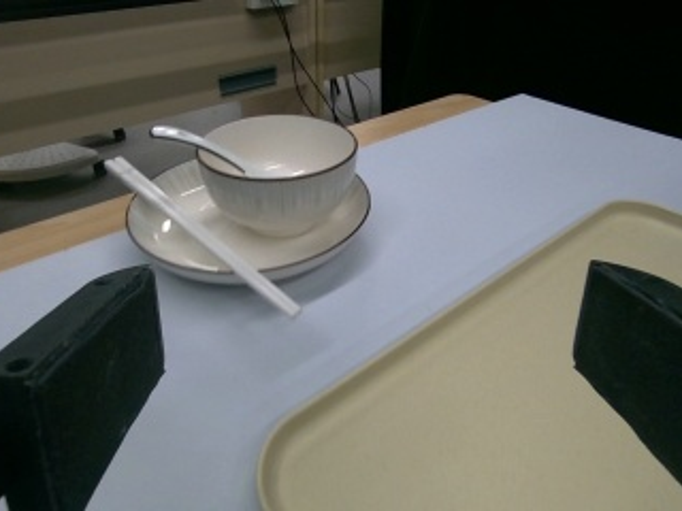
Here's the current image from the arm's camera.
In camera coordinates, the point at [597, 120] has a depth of 56.6 cm.
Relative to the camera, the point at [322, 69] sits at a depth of 162.9 cm.
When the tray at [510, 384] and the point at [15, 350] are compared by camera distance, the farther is the tray at [510, 384].
